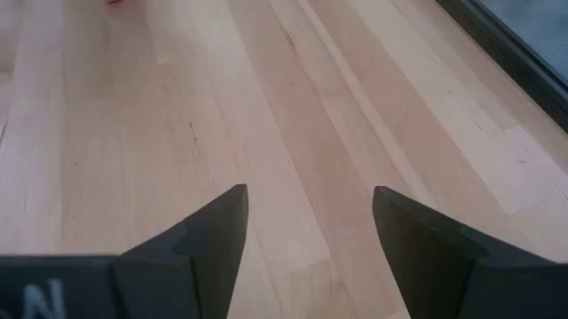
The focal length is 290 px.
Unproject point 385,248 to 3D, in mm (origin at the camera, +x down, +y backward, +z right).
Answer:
(30, -97, 34)

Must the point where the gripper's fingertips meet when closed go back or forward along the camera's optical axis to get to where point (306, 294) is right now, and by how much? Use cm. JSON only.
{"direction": "forward", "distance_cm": 8.7}

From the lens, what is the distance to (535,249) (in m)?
0.21

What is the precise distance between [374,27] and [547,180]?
0.22m

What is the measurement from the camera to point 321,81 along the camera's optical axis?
0.29 m

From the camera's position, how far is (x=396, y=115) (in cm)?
26.9

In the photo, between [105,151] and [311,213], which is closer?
[311,213]

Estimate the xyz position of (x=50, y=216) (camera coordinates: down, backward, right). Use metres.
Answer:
(0.045, -0.222, -0.183)

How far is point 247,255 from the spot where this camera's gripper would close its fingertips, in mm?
118

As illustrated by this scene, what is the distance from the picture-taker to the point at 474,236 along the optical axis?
0.07 metres

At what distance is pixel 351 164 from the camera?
0.24 meters

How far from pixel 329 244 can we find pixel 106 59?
29.4 cm

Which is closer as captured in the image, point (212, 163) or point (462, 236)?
point (462, 236)

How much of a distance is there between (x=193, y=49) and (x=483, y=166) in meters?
0.30

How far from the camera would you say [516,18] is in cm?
31.3

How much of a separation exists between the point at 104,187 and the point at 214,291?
0.21 metres

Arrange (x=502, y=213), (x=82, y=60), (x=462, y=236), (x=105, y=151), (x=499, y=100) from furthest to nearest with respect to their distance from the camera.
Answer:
(x=82, y=60) > (x=499, y=100) > (x=105, y=151) > (x=502, y=213) > (x=462, y=236)

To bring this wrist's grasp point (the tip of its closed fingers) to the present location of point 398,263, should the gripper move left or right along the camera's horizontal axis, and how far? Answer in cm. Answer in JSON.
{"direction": "right", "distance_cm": 2.4}

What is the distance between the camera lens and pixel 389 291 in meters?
0.20

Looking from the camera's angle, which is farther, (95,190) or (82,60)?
(82,60)

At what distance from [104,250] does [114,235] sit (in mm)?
12

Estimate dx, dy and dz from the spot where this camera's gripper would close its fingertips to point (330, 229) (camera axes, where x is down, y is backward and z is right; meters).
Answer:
(0.035, -0.108, 0.023)

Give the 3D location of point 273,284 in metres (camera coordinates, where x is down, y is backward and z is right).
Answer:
(0.087, -0.198, -0.008)

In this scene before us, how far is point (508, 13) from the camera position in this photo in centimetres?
32.0

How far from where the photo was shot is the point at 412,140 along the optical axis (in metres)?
0.26

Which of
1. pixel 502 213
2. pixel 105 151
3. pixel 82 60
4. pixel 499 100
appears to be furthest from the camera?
pixel 82 60

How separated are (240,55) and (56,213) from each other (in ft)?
0.71
